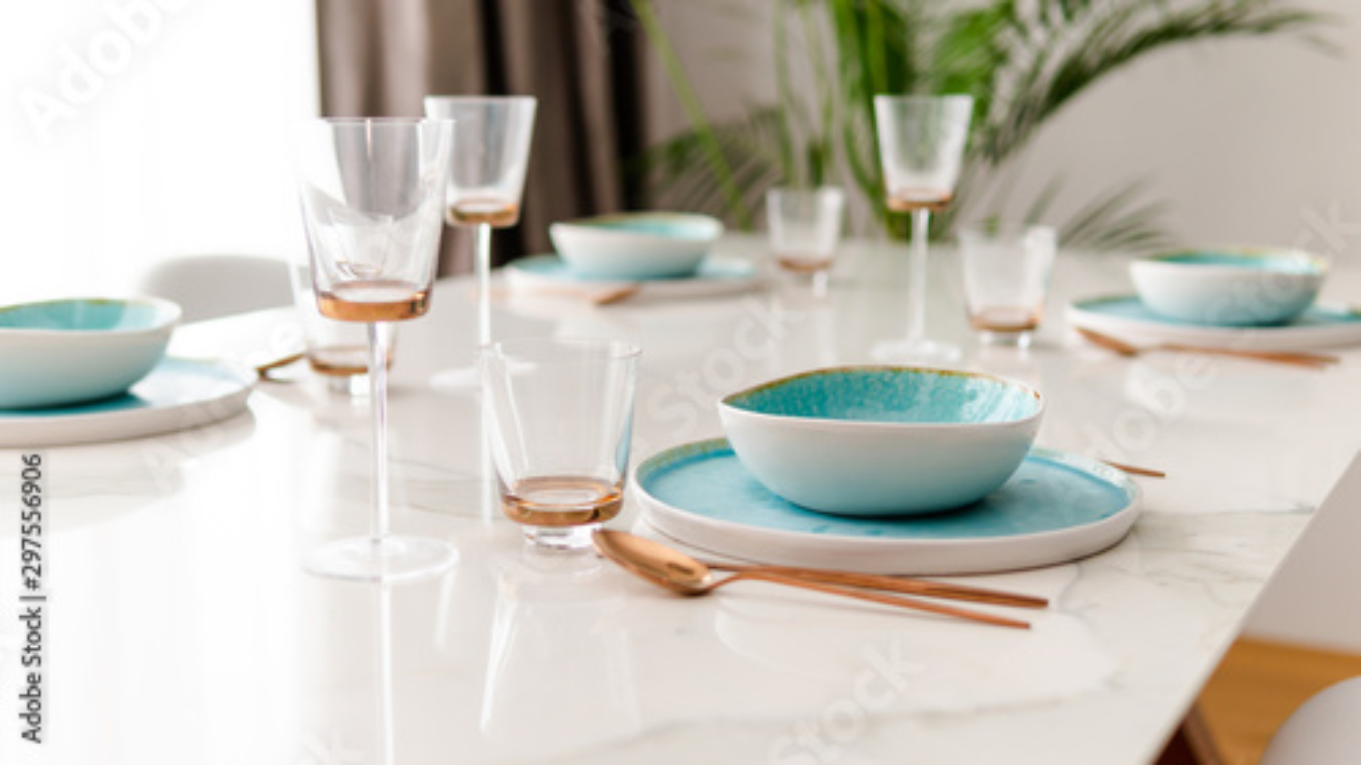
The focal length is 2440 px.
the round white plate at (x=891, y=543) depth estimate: 1.2 m
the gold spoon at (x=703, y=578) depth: 1.2 m
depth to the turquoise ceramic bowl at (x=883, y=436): 1.2 m
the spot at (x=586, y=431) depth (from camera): 1.3 m
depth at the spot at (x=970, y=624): 1.1 m
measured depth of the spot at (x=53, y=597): 1.2 m
